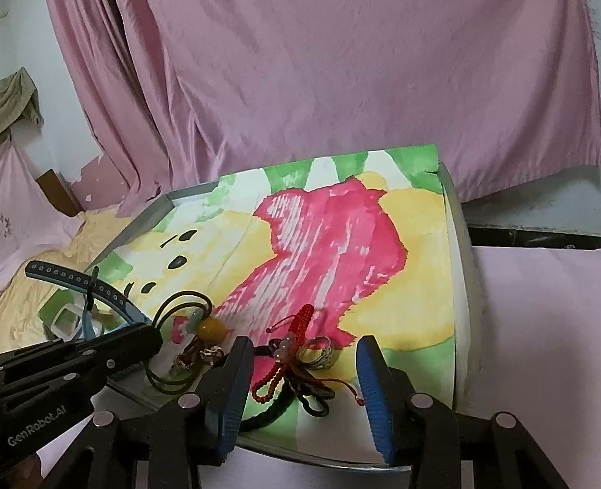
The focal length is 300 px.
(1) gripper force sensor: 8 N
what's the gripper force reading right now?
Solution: 8 N
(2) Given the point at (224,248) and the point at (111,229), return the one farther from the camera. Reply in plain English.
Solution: The point at (111,229) is the more distant one.
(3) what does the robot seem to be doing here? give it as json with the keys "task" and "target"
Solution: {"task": "picking up or sorting jewelry", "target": "bracelets and cords in a painted tray"}
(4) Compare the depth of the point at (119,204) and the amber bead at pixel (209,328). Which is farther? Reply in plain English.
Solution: The point at (119,204) is deeper.
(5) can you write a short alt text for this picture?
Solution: a black robot gripper reaches toward corded bracelets lying in a brightly painted tray.
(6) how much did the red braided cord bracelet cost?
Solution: can't tell from the photo
